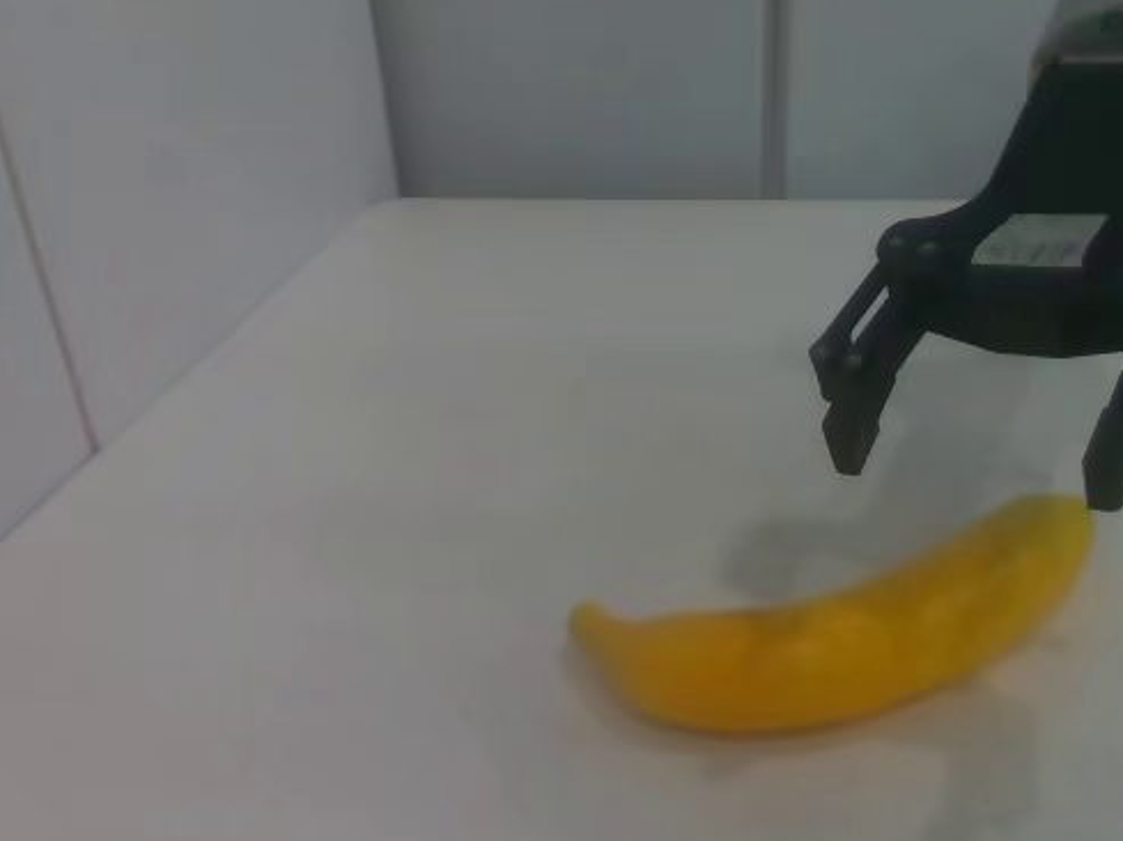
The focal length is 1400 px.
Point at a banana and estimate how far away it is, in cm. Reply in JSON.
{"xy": [839, 630], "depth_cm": 42.0}
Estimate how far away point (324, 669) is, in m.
0.48
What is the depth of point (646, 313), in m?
0.71
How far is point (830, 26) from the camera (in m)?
0.80
